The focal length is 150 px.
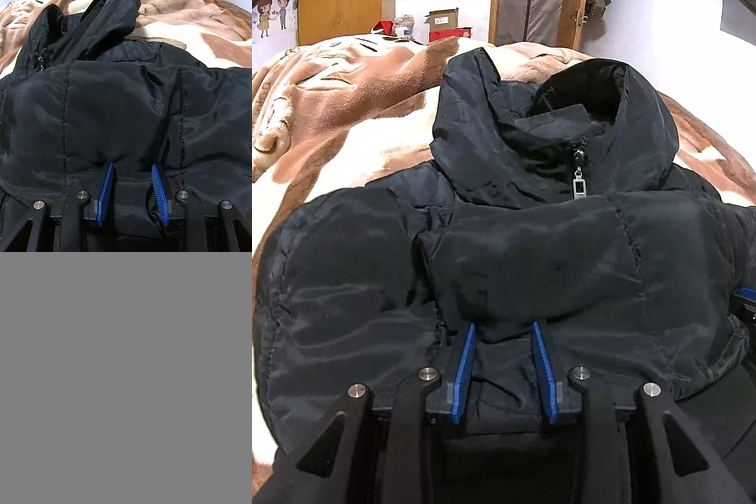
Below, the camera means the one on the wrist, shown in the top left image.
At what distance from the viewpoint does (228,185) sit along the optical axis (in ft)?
0.265

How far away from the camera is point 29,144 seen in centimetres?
10.8

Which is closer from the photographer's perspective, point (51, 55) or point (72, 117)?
point (72, 117)

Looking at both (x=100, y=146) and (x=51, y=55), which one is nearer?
(x=100, y=146)

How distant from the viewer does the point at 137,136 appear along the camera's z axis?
0.103m

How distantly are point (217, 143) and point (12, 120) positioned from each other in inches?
7.26

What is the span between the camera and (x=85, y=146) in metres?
0.107

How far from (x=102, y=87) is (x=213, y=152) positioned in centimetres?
9.8

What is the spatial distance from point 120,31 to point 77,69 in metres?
0.092

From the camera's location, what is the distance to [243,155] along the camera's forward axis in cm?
8.4

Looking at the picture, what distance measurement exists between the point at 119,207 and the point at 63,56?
194 mm

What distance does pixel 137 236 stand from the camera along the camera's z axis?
75 mm

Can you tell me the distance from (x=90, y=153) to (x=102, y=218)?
2.06 inches

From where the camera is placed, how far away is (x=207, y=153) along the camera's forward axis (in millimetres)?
98

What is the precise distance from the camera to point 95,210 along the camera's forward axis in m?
0.063

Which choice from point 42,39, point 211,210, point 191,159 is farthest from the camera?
point 42,39

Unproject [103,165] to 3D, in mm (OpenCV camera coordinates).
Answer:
(-17, 29, 104)

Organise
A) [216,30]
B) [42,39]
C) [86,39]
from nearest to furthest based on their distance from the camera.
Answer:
[86,39] < [42,39] < [216,30]

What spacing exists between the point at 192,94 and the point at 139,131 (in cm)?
5.3

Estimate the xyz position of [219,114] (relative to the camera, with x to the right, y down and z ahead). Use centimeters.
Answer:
(7.7, -1.0, 10.3)

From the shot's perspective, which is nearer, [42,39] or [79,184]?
[79,184]

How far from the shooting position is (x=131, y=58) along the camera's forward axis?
14.9 cm

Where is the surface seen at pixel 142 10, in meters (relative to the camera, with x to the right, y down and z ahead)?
(0.044, -0.348, 0.339)
